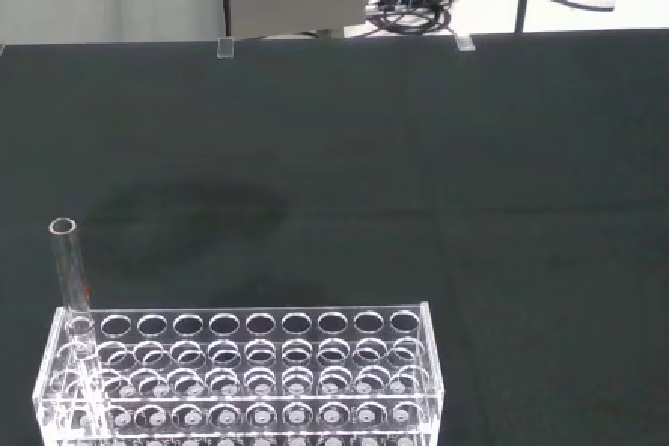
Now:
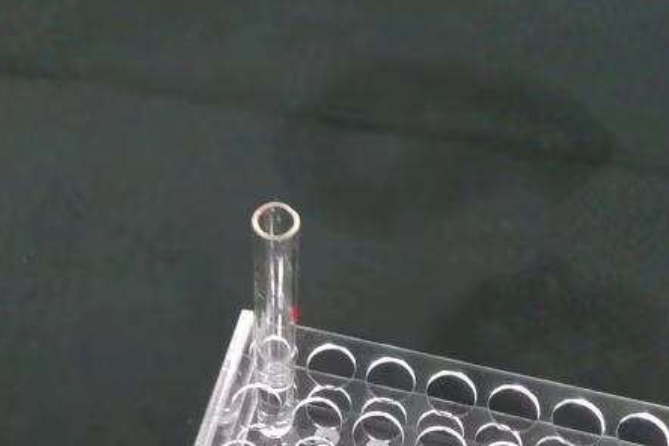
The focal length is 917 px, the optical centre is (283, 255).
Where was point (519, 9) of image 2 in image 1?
[223, 140]
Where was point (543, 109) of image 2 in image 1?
[245, 193]
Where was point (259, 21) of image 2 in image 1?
[49, 172]
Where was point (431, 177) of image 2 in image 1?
[178, 241]
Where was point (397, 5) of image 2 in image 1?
[143, 149]
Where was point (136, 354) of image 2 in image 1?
out of view
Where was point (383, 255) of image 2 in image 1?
[152, 289]
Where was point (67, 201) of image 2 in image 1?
out of view
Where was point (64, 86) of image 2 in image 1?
out of view
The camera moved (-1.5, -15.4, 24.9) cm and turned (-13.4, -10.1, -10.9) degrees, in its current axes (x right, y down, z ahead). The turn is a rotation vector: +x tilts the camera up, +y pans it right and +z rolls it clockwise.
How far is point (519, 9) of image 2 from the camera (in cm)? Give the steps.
In image 1: (223, 140)
Lens distortion: small
Corrected for the turn = (223, 140) rotated by (13.4, 10.1, 10.9) degrees = (432, -84)
Disparity in y = -84 - 9 = -93 px
Pixels from centre = -84 - 255 = -339 px
Depth = (focal length · move down - pixels from centre · move ahead) / disparity = (917 · (-15.4) - (-339) · 24.9) / (-93) = (-14121.8 - (-8441.1)) / (-93) = -5680.7 / (-93) = 61.1 cm
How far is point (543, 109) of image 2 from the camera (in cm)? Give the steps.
In image 1: (245, 193)
Lens distortion: small
Corrected for the turn = (245, 193) rotated by (13.4, 10.1, 10.9) degrees = (444, -22)
Disparity in y = -22 - 109 = -131 px
Pixels from centre = -22 - 255 = -277 px
Depth = (focal length · move down - pixels from centre · move ahead) / disparity = (917 · (-15.4) - (-277) · 24.9) / (-131) = (-14121.8 - (-6897.3)) / (-131) = -7224.5 / (-131) = 55.1 cm
